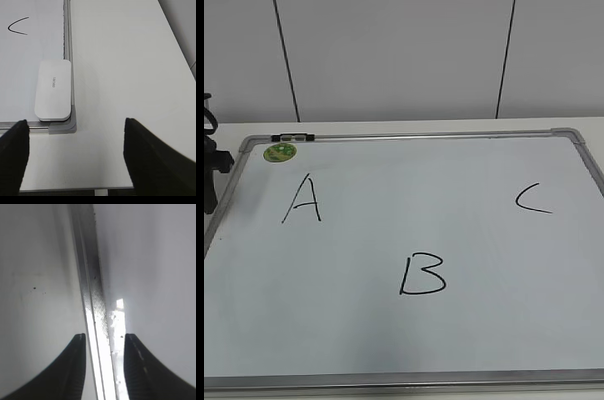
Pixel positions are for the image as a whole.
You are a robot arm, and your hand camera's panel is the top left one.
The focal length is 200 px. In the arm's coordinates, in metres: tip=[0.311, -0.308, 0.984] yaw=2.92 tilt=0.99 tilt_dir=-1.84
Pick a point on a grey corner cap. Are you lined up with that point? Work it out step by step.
Grey corner cap: pixel (64, 128)
Going straight down, the gripper lands at: (64, 183)
Gap right in the image ≈ -0.002 m
Gap up in the image ≈ 0.080 m
Image right, in the arm's axes = (cos(yaw), sin(yaw)) = (cos(2.92), sin(2.92)) = (-0.976, 0.220)
Image up, in the arm's axes = (-sin(yaw), cos(yaw)) = (-0.220, -0.976)
Move = gap right × image right + gap up × image up = -0.002 × (-0.976, 0.220) + 0.080 × (-0.220, -0.976) = (-0.016, -0.079) m
New position = tip + move = (0.311, -0.308) + (-0.016, -0.079) = (0.295, -0.387) m
Length of the move = √((-0.016)² + (-0.079)²) = 0.081 m
Lined up (within 0.02 m)? 0.081 ≥ 0.02, so no
